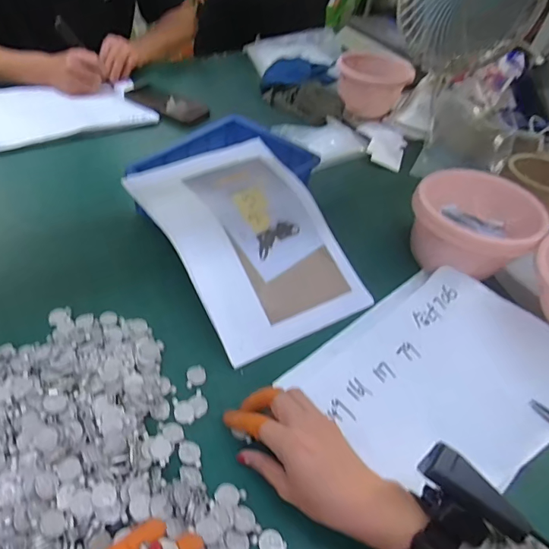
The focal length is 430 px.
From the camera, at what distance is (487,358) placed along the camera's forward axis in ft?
1.705

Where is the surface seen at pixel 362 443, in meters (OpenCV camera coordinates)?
(0.083, 0.165, 0.423)

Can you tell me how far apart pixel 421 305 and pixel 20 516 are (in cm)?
48.8

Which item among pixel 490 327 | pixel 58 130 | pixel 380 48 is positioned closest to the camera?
pixel 490 327

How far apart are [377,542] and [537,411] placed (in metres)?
0.263

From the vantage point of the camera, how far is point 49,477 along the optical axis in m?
0.321

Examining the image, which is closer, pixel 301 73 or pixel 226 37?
pixel 301 73

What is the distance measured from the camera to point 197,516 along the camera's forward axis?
1.092ft

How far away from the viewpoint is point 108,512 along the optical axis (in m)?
0.316

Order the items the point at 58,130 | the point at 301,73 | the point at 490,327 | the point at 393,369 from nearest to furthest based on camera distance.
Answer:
the point at 393,369, the point at 490,327, the point at 58,130, the point at 301,73

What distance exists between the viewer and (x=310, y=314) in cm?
52.2

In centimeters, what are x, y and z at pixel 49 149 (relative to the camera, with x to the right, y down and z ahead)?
(-38.9, -21.5, 70.2)

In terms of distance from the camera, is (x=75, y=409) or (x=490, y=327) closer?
(x=75, y=409)

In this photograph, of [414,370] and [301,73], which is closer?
[414,370]

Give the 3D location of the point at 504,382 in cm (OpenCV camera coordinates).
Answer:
(24.7, 12.0, 50.2)

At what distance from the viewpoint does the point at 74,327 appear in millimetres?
449

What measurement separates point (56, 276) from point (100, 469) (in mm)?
270

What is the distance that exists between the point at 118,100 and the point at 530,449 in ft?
2.806

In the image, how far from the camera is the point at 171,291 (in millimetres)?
512

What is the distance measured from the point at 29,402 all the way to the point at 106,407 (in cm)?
6.8

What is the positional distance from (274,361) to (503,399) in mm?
245

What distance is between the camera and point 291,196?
1.922ft

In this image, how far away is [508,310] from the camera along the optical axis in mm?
561
